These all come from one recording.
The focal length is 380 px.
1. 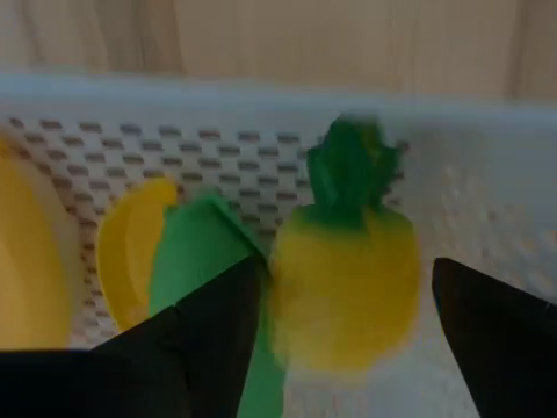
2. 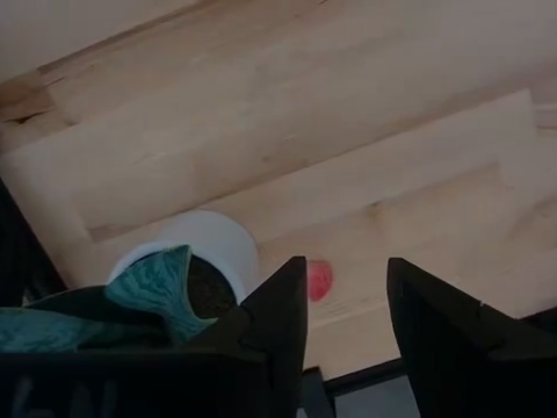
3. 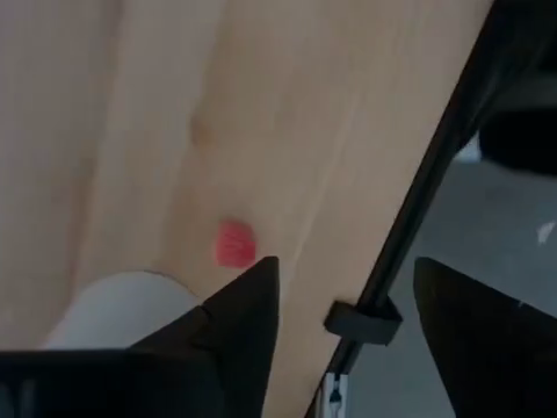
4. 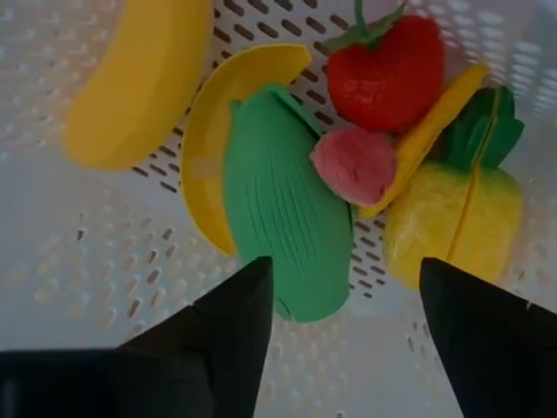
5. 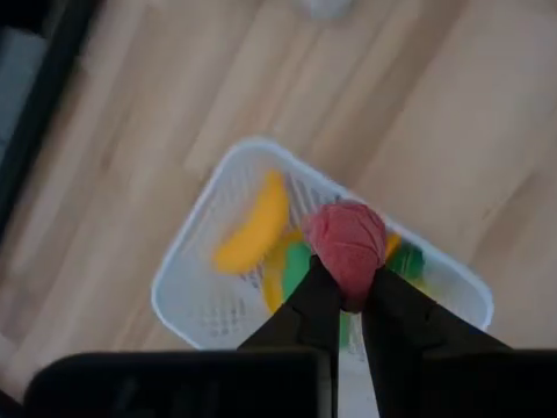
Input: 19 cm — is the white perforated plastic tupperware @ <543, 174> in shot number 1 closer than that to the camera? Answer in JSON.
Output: {"answer": true}
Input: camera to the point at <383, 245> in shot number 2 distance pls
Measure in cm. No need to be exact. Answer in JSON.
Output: {"answer_cm": 31}
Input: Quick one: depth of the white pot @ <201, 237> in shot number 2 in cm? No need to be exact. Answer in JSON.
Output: {"answer_cm": 26}
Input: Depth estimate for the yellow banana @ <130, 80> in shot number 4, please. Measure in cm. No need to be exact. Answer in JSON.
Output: {"answer_cm": 13}
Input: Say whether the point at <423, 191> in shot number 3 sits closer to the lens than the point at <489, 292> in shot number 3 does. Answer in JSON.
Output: {"answer": false}
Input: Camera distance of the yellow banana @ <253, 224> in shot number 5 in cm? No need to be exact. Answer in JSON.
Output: {"answer_cm": 31}
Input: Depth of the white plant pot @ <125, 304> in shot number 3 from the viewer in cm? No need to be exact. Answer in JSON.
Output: {"answer_cm": 23}
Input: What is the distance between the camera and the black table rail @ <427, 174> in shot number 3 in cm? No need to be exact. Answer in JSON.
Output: {"answer_cm": 26}
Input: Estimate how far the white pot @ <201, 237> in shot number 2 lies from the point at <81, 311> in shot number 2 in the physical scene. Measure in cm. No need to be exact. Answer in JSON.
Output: {"answer_cm": 10}
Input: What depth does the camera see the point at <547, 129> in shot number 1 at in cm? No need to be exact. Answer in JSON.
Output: {"answer_cm": 13}
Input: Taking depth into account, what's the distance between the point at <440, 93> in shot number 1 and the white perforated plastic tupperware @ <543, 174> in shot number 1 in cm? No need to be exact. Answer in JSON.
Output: {"answer_cm": 5}
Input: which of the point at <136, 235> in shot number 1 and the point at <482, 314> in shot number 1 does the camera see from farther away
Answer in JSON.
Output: {"answer": "point at <136, 235> in shot number 1"}
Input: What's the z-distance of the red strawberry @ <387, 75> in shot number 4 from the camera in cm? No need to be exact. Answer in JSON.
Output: {"answer_cm": 12}
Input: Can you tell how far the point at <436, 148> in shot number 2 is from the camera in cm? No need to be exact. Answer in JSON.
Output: {"answer_cm": 29}
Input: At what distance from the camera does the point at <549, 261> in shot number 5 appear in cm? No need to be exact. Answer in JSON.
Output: {"answer_cm": 28}
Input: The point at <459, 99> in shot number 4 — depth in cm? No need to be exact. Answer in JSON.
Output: {"answer_cm": 13}
